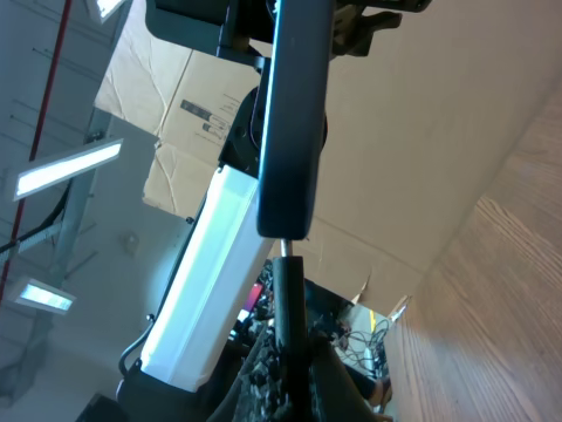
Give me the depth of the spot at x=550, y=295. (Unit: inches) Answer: 19.4 in
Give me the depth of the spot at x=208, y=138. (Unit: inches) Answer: 31.8 in
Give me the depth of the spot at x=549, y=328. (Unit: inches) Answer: 18.5 in
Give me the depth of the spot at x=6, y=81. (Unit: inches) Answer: 132.7 in
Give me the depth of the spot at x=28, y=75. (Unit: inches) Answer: 138.0 in
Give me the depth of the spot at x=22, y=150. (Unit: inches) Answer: 147.6 in
